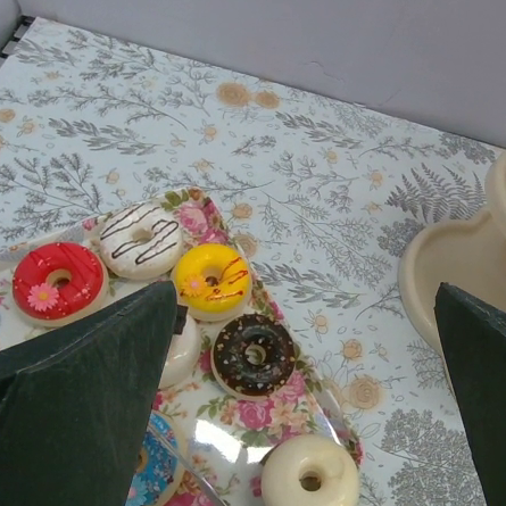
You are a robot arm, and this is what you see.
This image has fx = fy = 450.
Can you estimate how wide the chocolate donut at (245, 378) actually is? Write numbers in words. Answer: six centimetres
Could you estimate how far the white donut at (310, 472) is from the camera? Write numbers in words. Answer: thirty-two centimetres
